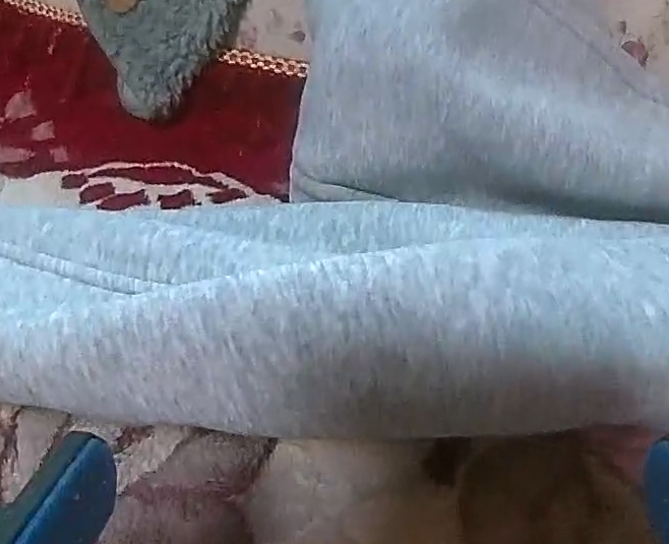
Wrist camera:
dist the surface at <244, 338> to the surface at <474, 158> (centimetres): 15.5
which farther the surface at <244, 338> or the surface at <155, 247>: surface at <155, 247>
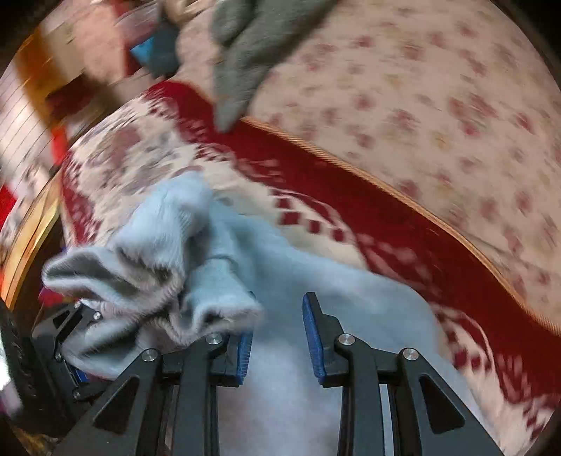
dist the surface at <221, 106> to the surface at <374, 222> (centimetres): 40.5
which farther the surface at <302, 287> or the surface at <374, 222>: surface at <374, 222>
